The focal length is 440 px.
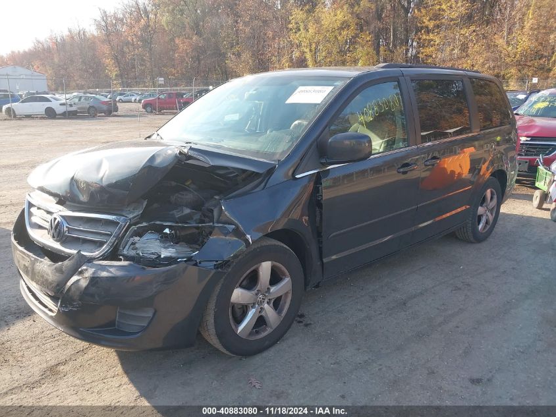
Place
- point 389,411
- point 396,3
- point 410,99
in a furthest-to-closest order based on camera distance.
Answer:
1. point 396,3
2. point 410,99
3. point 389,411

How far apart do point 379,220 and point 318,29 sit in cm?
3331

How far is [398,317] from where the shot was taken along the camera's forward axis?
3649 millimetres

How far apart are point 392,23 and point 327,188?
116 ft

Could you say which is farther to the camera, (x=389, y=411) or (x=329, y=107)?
(x=329, y=107)

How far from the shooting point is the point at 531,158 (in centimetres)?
800

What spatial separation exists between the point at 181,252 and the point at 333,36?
34.0m

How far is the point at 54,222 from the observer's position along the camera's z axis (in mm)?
2831

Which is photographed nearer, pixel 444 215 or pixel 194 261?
pixel 194 261

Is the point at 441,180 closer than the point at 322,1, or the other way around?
the point at 441,180

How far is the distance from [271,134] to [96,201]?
1.39m

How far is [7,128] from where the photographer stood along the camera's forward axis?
21178 millimetres

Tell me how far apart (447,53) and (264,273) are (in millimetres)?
29819

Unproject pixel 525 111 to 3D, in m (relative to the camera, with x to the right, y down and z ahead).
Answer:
(5.28, -2.07, 9.49)

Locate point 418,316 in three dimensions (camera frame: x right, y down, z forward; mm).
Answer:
(1162, 893, 3675)

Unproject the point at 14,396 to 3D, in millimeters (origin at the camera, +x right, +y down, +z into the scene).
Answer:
(-1573, 1122, 2657)

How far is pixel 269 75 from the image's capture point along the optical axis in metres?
4.19

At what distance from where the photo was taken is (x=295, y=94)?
3.70 m

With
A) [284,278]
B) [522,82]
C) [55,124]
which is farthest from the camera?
[522,82]

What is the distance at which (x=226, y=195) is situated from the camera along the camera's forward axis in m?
2.87

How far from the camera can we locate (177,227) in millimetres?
2753

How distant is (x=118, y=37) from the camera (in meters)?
64.2

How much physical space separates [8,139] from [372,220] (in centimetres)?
1641
